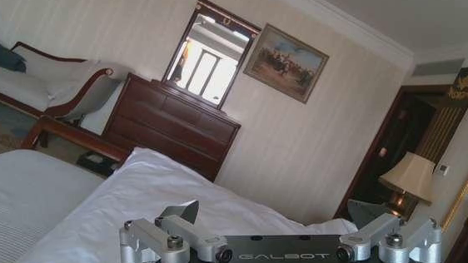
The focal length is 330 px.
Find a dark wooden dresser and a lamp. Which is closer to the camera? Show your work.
Dark wooden dresser: pixel (156, 116), depth ≈ 298.0 cm
Lamp: pixel (410, 176), depth ≈ 243.7 cm
Depths: 243.7 < 298.0
Answer: lamp
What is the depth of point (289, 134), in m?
3.607
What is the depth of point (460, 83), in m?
2.766
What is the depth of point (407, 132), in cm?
348.3
